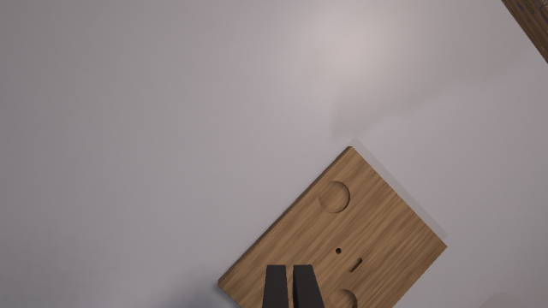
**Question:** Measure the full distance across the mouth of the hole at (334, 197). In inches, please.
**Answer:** 1.0

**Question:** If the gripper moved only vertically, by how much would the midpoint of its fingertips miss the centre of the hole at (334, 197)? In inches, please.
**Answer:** 2.2

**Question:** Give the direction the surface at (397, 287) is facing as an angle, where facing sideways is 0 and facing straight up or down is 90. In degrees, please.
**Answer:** 90

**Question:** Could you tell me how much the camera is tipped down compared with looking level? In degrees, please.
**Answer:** 83

